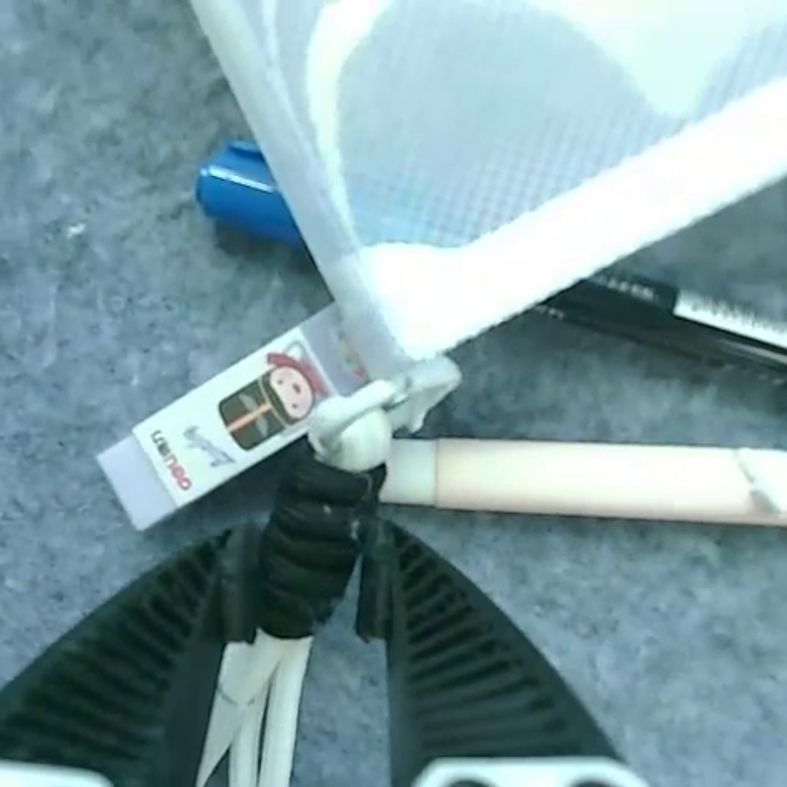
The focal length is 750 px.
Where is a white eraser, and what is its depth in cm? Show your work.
Pixel: (228, 437)
Endpoints: (117, 493), (346, 351)
Span in pixels = √((346 - 117)² + (493 - 351)²) = 269 px
Physical span ≈ 4.7 cm
Depth = focal length · physical span / span in pixels = 750 · 4.7 / 269 = 13.1 cm
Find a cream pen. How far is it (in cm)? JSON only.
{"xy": [590, 483], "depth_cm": 12.4}
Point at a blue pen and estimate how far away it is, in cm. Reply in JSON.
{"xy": [245, 186], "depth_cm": 12.7}
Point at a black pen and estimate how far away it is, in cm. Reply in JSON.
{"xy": [692, 318], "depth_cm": 11.9}
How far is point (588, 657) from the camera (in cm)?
13.7
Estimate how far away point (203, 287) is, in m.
0.141
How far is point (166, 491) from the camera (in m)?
0.131
